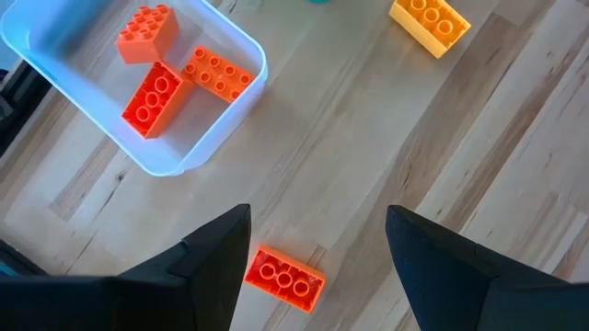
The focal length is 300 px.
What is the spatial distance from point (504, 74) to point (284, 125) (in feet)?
0.700

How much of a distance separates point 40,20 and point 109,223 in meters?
0.186

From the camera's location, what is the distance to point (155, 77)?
264 mm

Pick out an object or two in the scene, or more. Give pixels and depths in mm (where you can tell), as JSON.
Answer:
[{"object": "clear bin", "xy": [241, 87]}, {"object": "orange-red block", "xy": [283, 278], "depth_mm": 259}]

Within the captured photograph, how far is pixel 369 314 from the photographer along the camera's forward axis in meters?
0.272

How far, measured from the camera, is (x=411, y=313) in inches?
10.65

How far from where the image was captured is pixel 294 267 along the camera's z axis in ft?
0.849

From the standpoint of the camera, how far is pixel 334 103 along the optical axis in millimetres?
282

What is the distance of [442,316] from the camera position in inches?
2.91

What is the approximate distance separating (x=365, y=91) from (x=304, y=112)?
0.062 m

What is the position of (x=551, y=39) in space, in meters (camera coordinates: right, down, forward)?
(0.241, -0.121, 0.278)

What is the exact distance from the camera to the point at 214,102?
0.940 ft

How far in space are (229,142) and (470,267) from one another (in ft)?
0.811

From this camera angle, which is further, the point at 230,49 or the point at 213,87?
the point at 230,49

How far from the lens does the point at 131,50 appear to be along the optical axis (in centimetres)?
24.5

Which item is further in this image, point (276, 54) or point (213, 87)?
point (276, 54)

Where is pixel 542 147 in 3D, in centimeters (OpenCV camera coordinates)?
(22.9, -1.9, 27.4)
